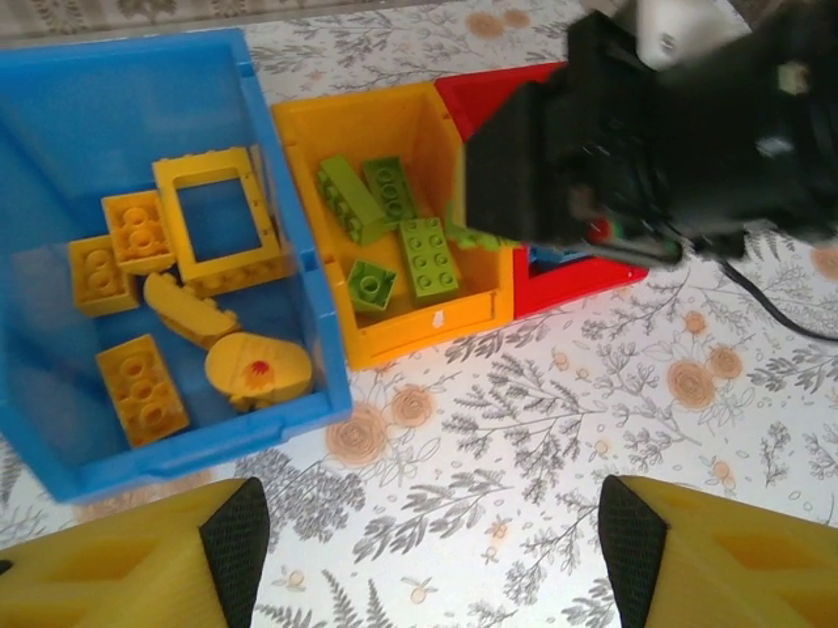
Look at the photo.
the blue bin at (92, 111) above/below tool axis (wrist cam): Up: 0.05 meters.
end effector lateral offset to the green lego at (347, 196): Left: 0.06 meters.
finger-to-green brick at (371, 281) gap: 0.28 meters.
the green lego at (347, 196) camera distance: 0.37 meters.
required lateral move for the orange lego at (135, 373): Left.
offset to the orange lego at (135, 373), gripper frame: Left: 0.18 meters / down: 0.10 meters / forward: 0.19 meters.
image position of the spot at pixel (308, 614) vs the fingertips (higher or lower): Lower.
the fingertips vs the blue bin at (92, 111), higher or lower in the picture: Lower.
